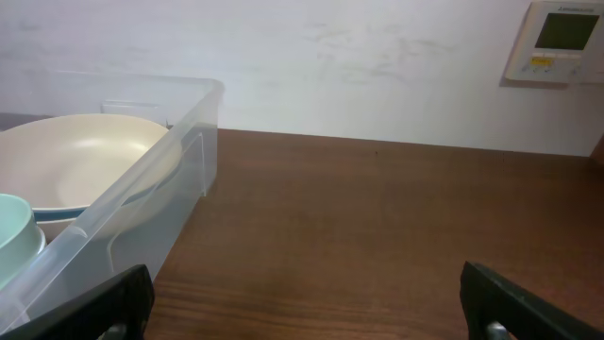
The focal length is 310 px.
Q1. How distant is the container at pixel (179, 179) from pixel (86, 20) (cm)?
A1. ~45.4 centimeters

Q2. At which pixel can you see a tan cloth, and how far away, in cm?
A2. not in this picture

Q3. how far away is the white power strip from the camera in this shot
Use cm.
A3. no white power strip visible

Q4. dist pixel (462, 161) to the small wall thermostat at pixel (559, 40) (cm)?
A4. ~24.1 centimeters

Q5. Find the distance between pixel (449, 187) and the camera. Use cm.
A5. ~47.9 centimeters

